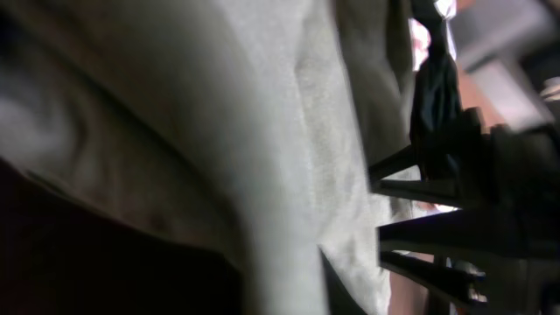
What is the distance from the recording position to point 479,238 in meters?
0.109

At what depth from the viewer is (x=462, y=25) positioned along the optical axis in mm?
97

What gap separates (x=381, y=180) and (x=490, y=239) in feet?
0.280

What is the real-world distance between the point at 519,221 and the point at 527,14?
7.3cm

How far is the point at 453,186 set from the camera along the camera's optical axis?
0.175m

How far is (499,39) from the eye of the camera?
3.25 inches

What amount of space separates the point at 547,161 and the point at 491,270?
51mm

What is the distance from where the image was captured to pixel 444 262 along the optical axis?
147 millimetres

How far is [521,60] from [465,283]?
109mm

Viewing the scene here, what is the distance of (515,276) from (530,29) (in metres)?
0.085

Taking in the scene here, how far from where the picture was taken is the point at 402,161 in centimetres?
17.5

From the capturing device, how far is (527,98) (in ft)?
0.289

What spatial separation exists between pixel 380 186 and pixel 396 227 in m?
0.056

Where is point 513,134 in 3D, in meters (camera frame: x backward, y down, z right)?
(-0.128, -0.011, 0.105)

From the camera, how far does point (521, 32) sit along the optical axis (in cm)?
8.0

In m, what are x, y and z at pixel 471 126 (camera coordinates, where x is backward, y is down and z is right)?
(-0.150, -0.017, 0.100)

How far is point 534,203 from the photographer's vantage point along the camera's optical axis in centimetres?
10.8

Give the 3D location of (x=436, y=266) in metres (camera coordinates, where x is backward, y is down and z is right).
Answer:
(-0.147, 0.057, 0.080)
